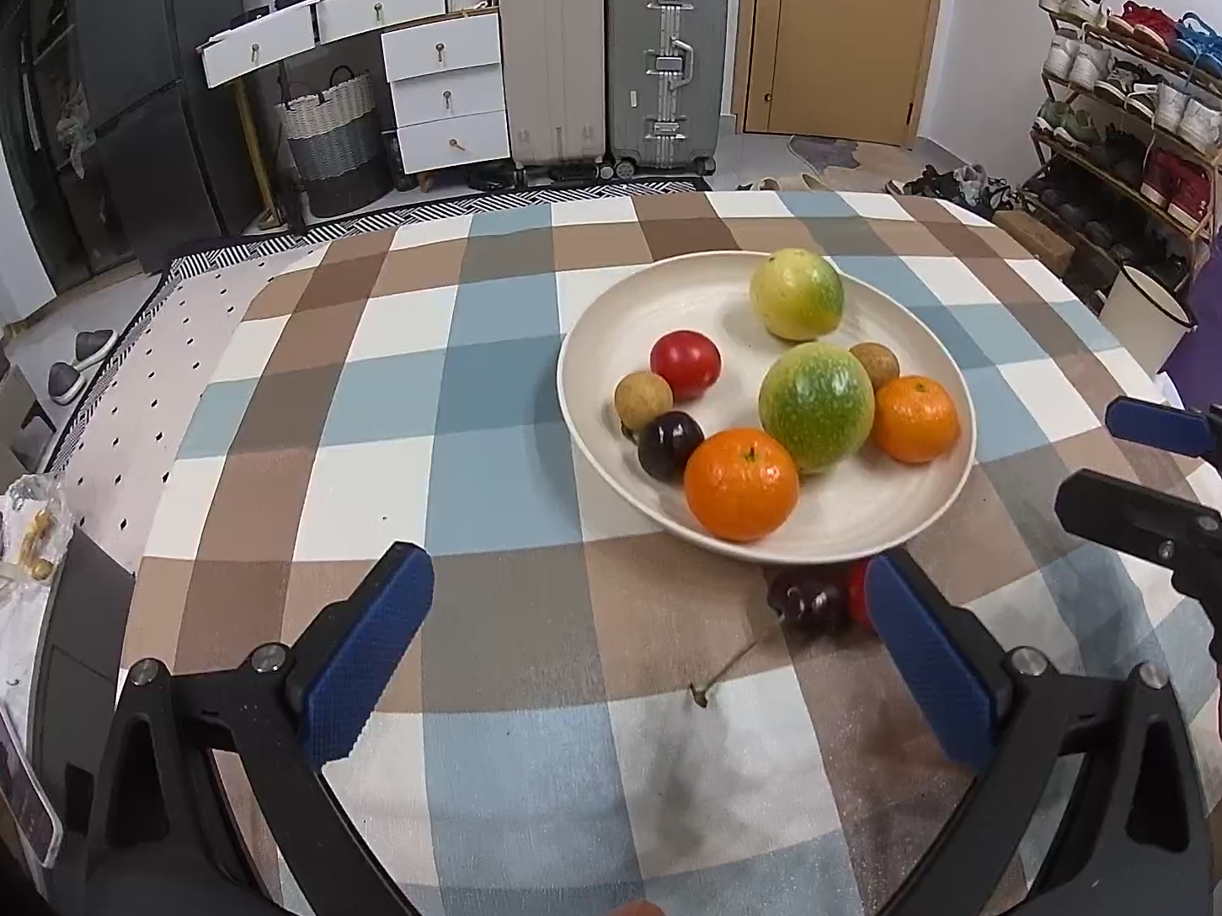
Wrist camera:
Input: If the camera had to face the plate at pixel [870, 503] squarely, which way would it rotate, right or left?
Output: right
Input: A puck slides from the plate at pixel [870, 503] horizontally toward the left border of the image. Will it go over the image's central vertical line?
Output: yes
